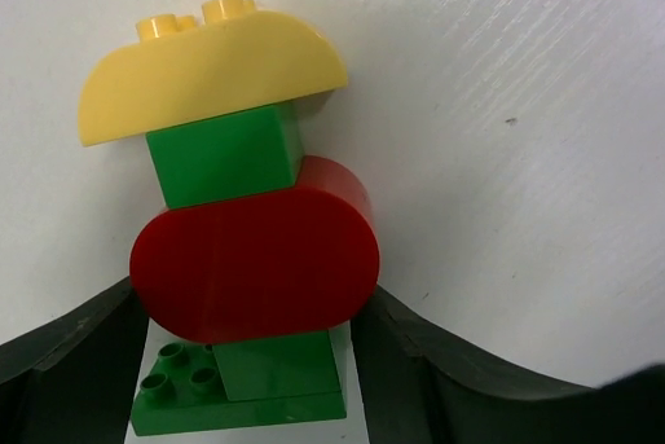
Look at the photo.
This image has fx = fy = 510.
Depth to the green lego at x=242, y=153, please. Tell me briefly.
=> The estimated depth of the green lego at x=242, y=153 from the camera is 112mm.
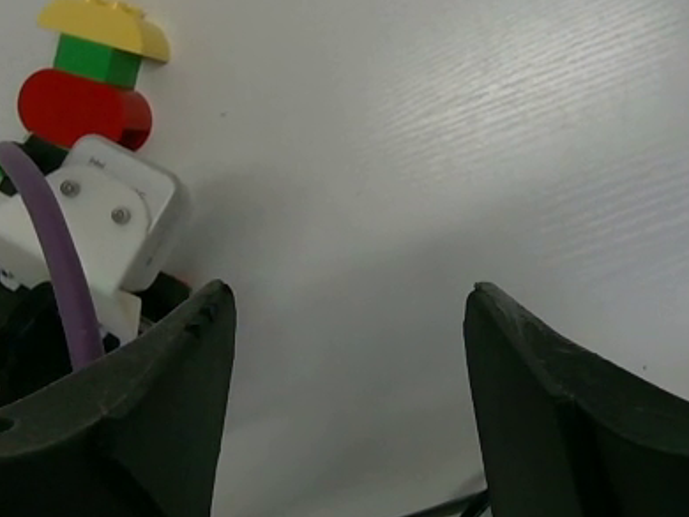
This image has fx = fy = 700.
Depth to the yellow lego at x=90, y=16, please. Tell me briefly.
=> The estimated depth of the yellow lego at x=90, y=16 from the camera is 344mm.
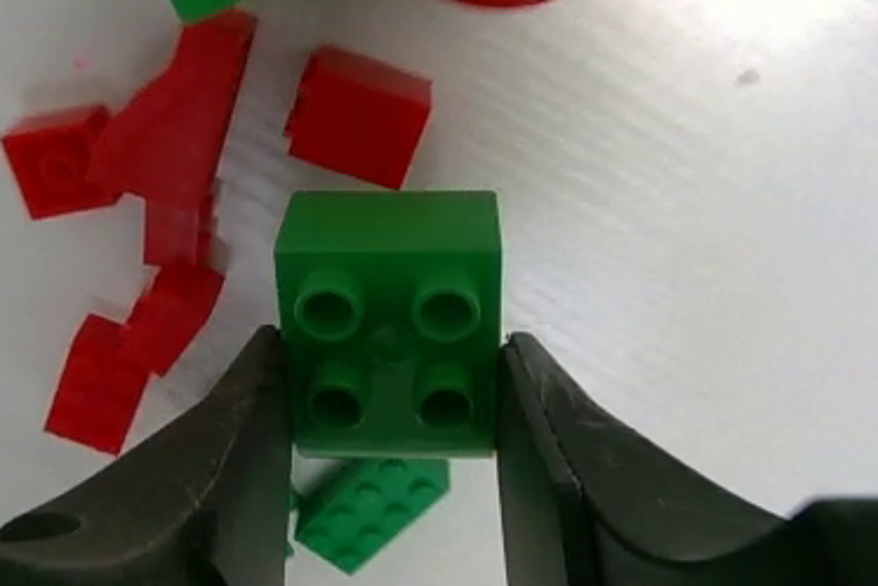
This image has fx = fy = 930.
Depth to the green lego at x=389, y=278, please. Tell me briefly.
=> The estimated depth of the green lego at x=389, y=278 from the camera is 129mm.
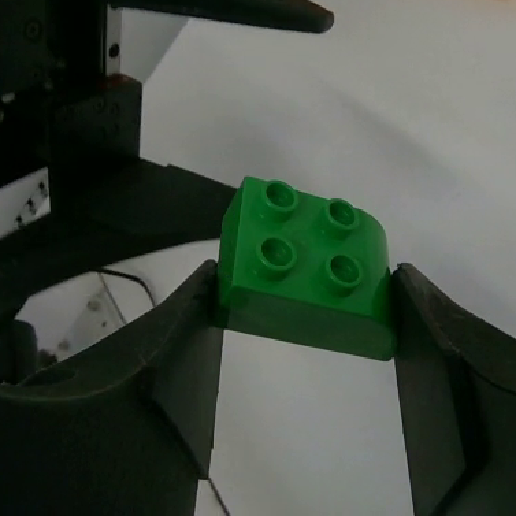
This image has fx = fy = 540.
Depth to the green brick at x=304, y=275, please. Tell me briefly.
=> The estimated depth of the green brick at x=304, y=275 from the camera is 121mm.
